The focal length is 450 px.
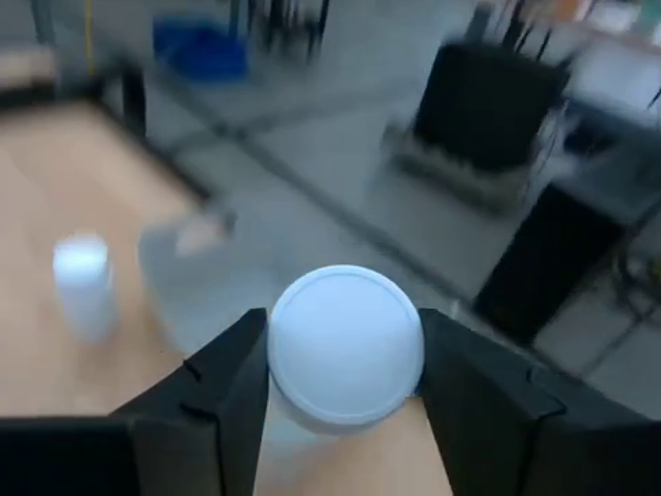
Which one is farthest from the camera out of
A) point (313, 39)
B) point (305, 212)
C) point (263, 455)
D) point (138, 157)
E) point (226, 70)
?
point (313, 39)

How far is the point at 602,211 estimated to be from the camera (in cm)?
128.9

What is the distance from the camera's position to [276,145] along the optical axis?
2.428 m

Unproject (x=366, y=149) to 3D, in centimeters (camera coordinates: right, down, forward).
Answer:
(20.5, -57.6, 262.5)

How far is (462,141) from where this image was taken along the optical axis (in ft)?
7.291

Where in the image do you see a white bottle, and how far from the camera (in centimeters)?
(346, 343), 9.5 centimeters

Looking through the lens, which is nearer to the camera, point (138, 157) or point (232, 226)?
point (232, 226)

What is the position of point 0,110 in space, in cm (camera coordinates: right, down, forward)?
(-45.0, -18.7, 56.9)

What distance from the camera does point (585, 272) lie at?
1358 millimetres

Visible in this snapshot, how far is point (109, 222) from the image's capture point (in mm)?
466

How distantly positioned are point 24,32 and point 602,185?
10.087 ft

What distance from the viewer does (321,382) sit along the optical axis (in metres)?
0.092

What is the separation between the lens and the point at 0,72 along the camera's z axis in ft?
2.198

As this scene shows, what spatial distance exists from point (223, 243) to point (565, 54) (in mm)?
2181

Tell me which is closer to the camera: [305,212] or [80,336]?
[80,336]

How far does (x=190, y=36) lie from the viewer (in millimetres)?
2784

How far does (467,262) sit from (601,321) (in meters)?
0.550

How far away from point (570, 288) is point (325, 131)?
1.731 m
